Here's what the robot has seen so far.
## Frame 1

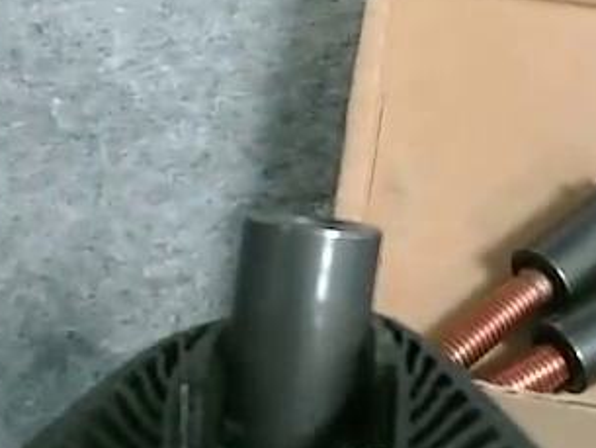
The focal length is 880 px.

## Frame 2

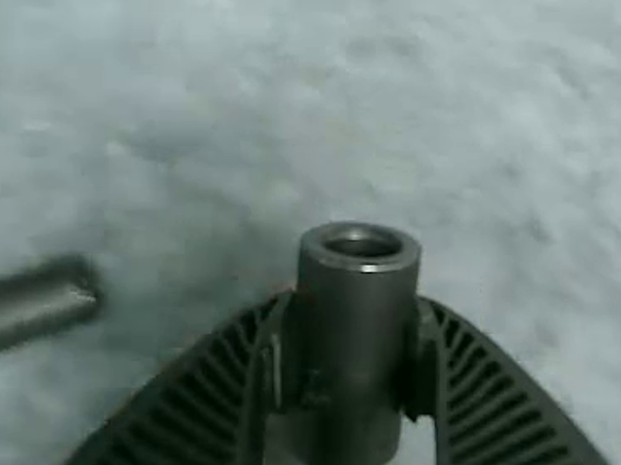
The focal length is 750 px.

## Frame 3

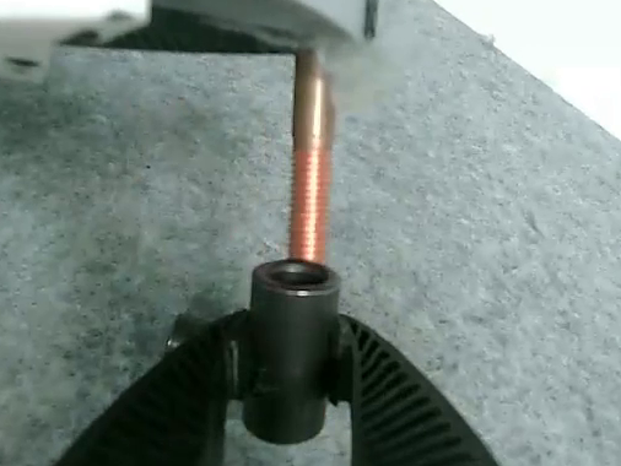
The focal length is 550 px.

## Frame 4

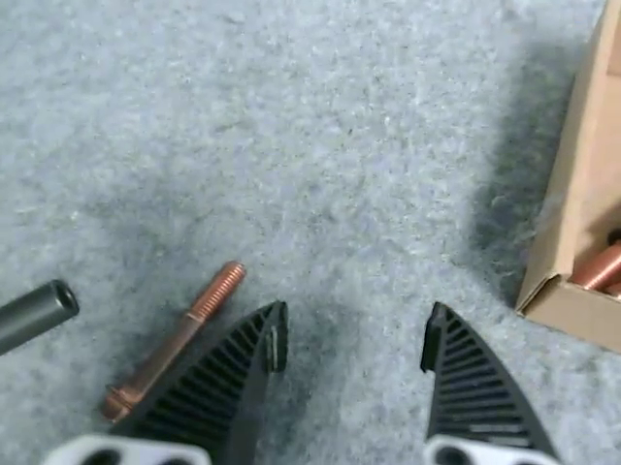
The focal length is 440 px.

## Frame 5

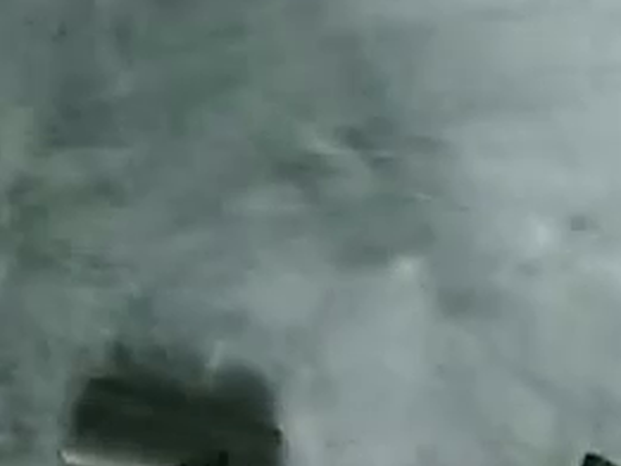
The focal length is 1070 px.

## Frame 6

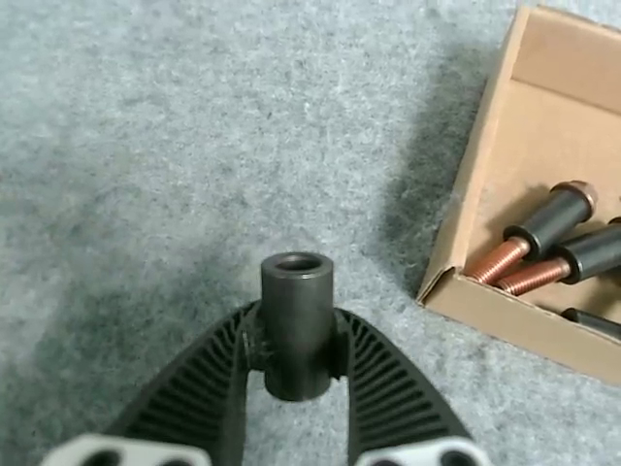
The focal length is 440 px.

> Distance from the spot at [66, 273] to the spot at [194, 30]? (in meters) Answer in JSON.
{"estimate_m": 0.144}
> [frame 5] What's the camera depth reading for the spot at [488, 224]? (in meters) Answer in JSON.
{"estimate_m": 0.195}
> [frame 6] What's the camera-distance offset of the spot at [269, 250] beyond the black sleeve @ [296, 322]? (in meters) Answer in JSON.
{"estimate_m": 0.070}
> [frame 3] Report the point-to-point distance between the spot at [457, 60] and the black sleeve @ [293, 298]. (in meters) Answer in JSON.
{"estimate_m": 0.345}
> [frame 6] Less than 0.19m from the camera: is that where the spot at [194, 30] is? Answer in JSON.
{"estimate": false}
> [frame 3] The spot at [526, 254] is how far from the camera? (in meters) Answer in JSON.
{"estimate_m": 0.291}
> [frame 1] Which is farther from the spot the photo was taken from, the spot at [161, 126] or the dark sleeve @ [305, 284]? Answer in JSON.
{"estimate": "spot at [161, 126]"}
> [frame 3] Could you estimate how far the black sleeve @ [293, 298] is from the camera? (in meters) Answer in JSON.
{"estimate_m": 0.116}
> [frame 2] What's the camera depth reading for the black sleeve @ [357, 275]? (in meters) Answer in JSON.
{"estimate_m": 0.117}
